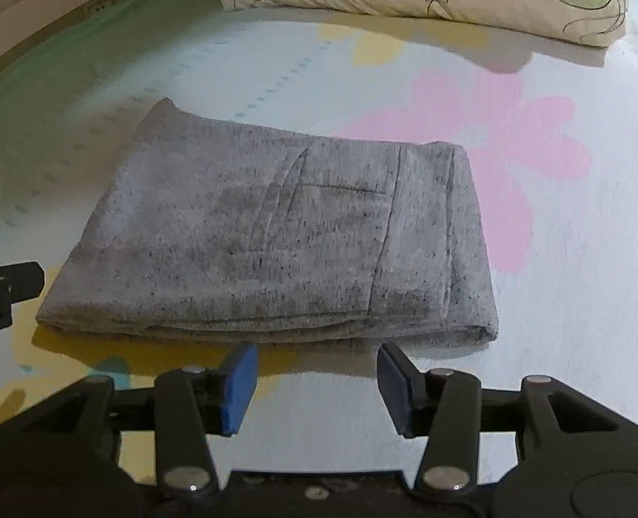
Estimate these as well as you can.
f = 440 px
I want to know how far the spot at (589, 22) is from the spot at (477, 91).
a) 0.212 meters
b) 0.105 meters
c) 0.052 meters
a
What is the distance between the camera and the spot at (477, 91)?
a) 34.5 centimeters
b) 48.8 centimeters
b
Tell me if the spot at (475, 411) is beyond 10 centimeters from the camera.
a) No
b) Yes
a
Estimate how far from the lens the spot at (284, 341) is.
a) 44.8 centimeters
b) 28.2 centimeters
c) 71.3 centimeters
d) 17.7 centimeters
b
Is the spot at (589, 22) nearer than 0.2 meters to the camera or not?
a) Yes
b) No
b
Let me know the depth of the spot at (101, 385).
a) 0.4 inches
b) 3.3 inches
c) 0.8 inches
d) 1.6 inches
b
